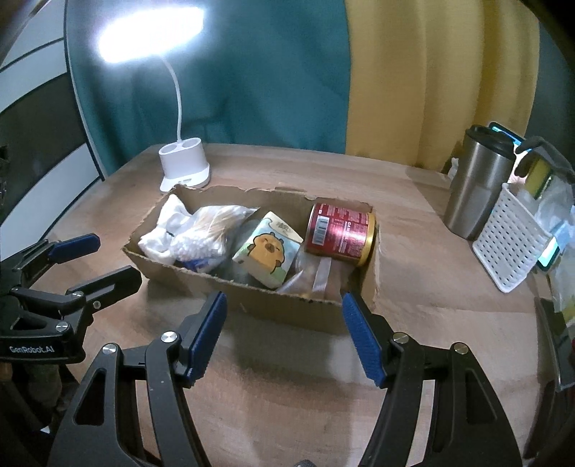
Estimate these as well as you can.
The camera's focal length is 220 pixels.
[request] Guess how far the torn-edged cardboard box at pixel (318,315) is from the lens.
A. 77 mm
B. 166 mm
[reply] B. 166 mm
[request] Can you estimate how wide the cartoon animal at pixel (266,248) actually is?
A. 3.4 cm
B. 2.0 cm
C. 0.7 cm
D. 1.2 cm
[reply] A. 3.4 cm
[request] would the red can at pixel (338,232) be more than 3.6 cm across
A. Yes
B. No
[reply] A. Yes
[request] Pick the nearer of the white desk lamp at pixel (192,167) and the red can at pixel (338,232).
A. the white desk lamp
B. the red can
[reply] B. the red can
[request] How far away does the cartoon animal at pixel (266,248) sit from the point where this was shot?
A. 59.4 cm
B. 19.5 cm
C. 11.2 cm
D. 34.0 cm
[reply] B. 19.5 cm
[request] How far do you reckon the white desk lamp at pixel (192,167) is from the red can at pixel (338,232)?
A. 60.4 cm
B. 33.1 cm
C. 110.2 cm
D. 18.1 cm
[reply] B. 33.1 cm
